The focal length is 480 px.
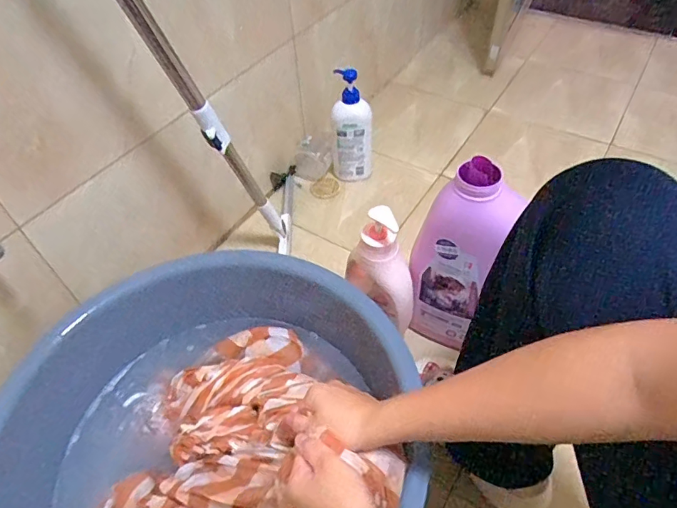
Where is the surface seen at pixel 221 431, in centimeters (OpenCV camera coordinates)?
(-14.7, 22.2, 59.9)

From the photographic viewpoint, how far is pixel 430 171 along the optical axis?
1.076m

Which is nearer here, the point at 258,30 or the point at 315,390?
the point at 315,390

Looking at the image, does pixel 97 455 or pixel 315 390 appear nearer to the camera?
pixel 315 390

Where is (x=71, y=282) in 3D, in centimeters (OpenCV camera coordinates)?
(-39.8, 4.2, 71.2)

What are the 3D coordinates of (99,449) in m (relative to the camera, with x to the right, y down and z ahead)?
(-0.332, 0.272, 0.665)

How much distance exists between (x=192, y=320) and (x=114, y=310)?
108 mm

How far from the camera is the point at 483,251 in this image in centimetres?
62.6

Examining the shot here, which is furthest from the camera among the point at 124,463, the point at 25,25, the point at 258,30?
the point at 258,30

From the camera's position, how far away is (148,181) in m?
0.764

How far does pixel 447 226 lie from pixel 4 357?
2.108 feet

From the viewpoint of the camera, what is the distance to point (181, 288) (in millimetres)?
702

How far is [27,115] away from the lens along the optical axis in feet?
1.916

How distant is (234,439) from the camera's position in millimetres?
596

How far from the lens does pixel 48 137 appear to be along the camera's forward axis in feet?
2.004

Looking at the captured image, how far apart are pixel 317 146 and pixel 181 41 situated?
0.384 metres

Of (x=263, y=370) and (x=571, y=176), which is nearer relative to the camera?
(x=571, y=176)

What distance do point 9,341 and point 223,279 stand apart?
307 mm

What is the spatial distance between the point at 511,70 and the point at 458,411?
1.142 meters

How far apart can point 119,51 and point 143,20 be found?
4.76 inches

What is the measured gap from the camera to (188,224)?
877 mm

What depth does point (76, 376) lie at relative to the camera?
2.177 feet

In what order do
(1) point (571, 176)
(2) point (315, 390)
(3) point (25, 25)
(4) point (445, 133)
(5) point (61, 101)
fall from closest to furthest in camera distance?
(1) point (571, 176) → (2) point (315, 390) → (3) point (25, 25) → (5) point (61, 101) → (4) point (445, 133)
